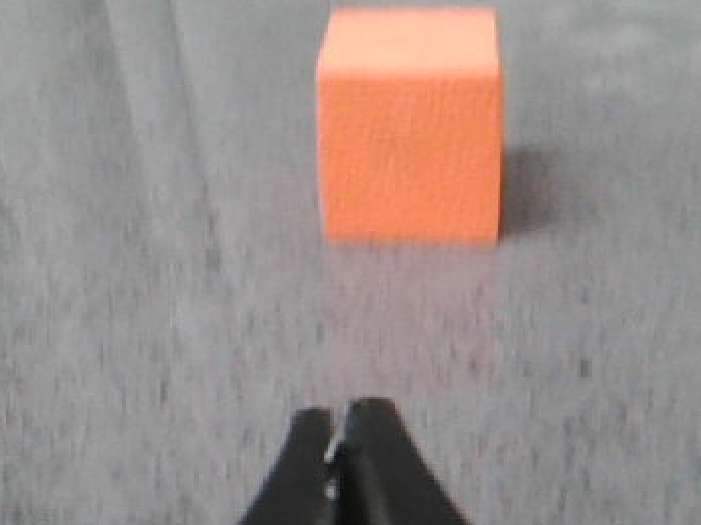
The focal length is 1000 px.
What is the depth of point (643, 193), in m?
0.36
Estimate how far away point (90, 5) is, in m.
0.62
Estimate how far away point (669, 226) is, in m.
0.34
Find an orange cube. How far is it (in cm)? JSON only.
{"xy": [412, 78], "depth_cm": 30.7}
